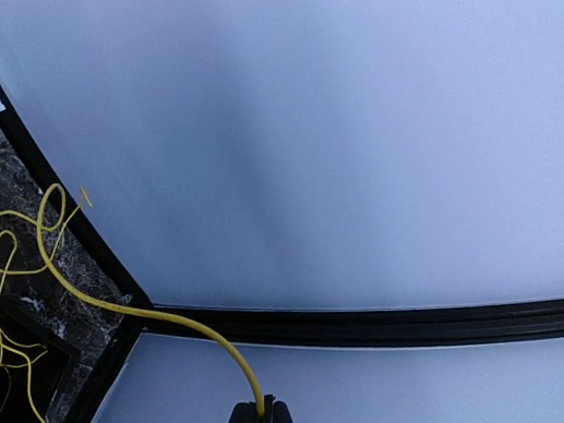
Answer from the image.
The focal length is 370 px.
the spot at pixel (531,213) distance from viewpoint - 26.3 cm
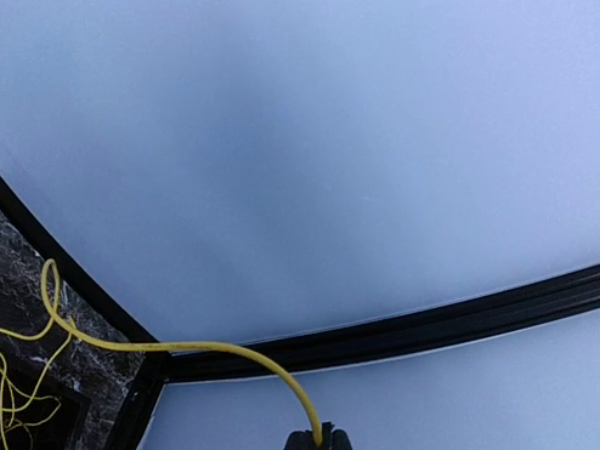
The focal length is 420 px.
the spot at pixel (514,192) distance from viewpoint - 29.5 cm
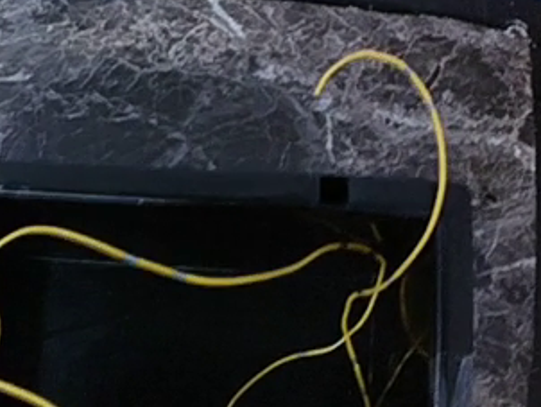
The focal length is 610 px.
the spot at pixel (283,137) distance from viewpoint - 23.6 cm
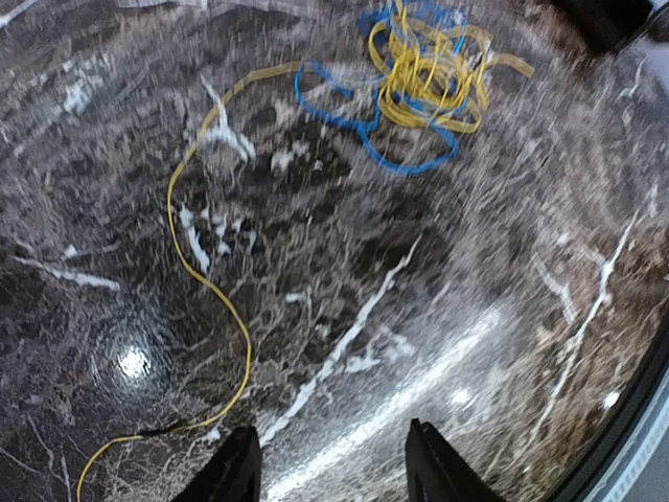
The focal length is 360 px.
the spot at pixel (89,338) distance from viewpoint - 17.6 cm
